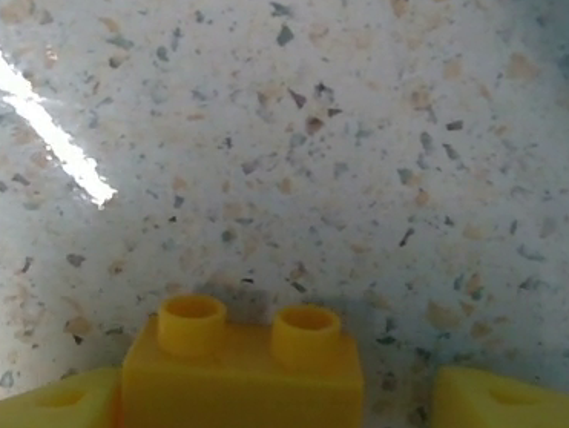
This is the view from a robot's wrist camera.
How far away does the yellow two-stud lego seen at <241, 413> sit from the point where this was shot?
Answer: 7.9 cm.
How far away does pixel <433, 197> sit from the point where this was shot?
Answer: 8.7 cm.
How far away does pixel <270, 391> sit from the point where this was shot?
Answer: 7.8 cm.
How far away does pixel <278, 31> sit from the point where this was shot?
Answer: 8.2 cm.
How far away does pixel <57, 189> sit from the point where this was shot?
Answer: 8.7 cm.
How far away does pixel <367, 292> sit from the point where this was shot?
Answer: 9.1 cm.
